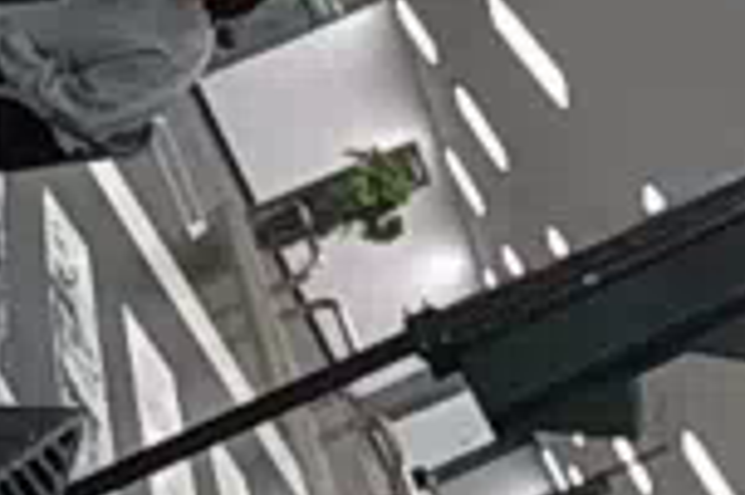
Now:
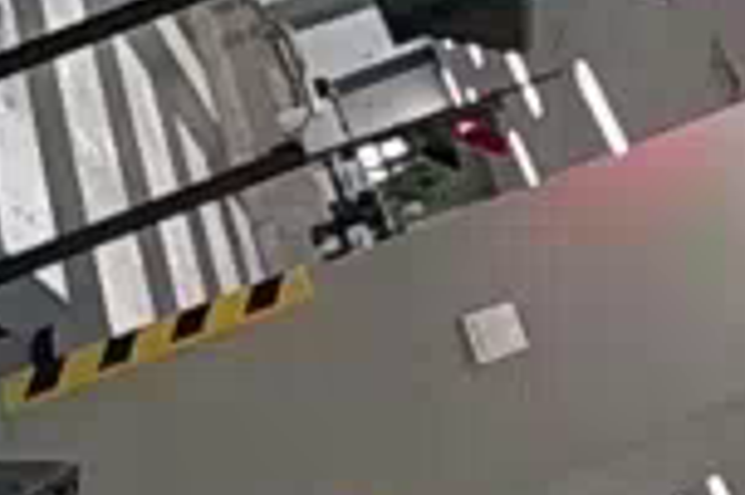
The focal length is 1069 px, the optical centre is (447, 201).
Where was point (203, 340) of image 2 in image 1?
out of view
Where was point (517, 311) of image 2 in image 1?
out of view
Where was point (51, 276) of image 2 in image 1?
out of view
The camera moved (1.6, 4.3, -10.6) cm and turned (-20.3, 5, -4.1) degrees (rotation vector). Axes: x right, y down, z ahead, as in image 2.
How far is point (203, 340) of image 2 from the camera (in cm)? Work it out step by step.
Match in image 1: out of view, so can't triangulate
Depth ≈ 256.0 cm
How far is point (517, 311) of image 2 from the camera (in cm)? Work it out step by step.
Match in image 1: out of view, so can't triangulate
Depth ≈ 247.9 cm
